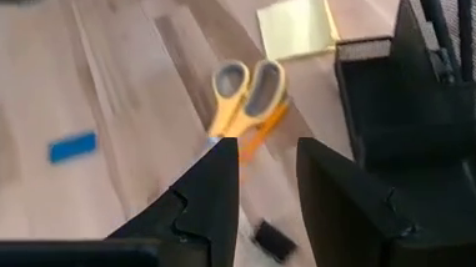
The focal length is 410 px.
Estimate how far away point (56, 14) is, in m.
0.514
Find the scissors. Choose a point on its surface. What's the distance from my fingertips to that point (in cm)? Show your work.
Where the fingertips would meet: at (274, 151), depth ≈ 10.9 cm
Scissors: at (250, 95), depth ≈ 38.9 cm
Ahead = object depth - fingertip depth = 38.9 - 10.9 = 28.0 cm
Right of the fingertips ≈ 0.4 cm
Down from the fingertips ≈ -0.7 cm
Straight-line distance = √(ahead² + right² + down²) = √(28.0² + 0.4² + (-0.7)²) = 28.0 cm
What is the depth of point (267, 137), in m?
0.368
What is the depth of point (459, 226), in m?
0.300
